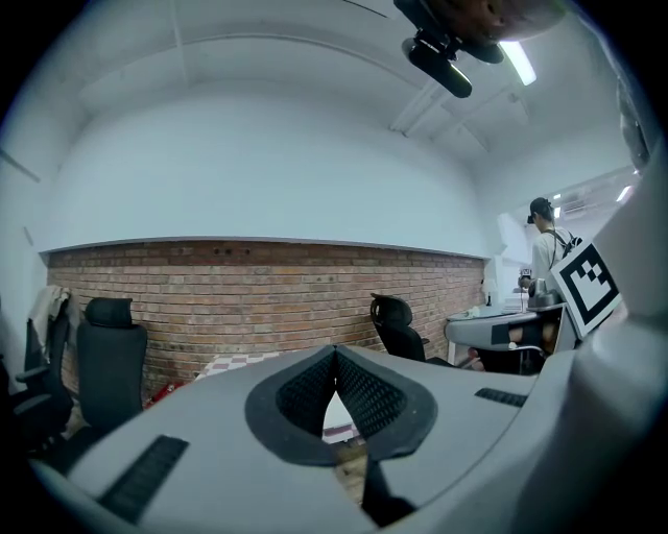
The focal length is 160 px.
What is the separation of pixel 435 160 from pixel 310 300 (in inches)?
86.53

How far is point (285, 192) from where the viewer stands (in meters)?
0.87

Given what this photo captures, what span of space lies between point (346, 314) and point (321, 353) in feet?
3.26

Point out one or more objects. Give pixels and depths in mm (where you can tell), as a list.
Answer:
- brick wall (252, 293): 867 mm
- notebook (341, 416)
- person (543, 245)

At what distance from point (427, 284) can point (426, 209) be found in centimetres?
71.0

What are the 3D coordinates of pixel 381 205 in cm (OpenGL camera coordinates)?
(35.9, 47.2, -110.3)

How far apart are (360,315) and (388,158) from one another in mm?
1384

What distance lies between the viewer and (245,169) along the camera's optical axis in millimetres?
793

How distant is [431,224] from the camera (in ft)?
4.26

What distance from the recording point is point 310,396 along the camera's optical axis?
75 mm

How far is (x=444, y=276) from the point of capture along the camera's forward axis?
1.47 m

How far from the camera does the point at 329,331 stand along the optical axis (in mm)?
995

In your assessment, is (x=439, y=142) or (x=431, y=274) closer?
(x=431, y=274)

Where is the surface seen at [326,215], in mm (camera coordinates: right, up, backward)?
(-44, 331, -938)

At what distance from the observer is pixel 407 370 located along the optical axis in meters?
0.07

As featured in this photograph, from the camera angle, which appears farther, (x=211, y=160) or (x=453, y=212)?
(x=453, y=212)

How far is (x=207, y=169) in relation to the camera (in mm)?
710

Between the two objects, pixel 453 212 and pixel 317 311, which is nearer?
pixel 317 311
